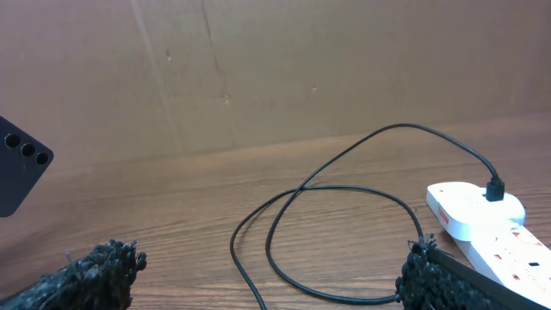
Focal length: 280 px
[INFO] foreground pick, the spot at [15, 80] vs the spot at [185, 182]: The spot at [185, 182].
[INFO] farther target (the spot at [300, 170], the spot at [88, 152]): The spot at [88, 152].
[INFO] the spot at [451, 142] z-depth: 0.50 m.
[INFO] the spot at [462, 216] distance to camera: 0.27 m.
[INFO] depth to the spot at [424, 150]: 0.50 m.
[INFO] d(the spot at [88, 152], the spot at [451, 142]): 0.82 m.
